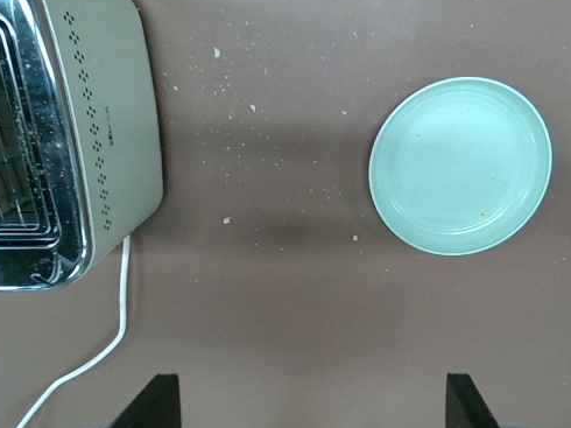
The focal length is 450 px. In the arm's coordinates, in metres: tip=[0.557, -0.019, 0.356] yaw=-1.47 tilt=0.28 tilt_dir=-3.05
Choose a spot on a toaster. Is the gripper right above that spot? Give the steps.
Toaster: pixel (94, 148)
Going straight down, the gripper lands at: (332, 150)
Error right in the image: about -0.179 m
Error up in the image: about 0.042 m
Image right, in the arm's axes = (cos(yaw), sin(yaw)) = (cos(-1.47), sin(-1.47)) = (0.101, -0.995)
Image up, in the arm's axes = (-sin(yaw), cos(yaw)) = (0.995, 0.101)
Move = error right * image right + error up * image up = -0.179 * (0.101, -0.995) + 0.042 * (0.995, 0.101) = (0.024, 0.182) m
Goal = tip + move = (0.557, -0.019) + (0.024, 0.182) = (0.581, 0.163) m
Distance to move = sqrt(0.024^2 + 0.182^2) = 0.184 m
Lined up (within 0.02 m)? 0.184 >= 0.02, so no
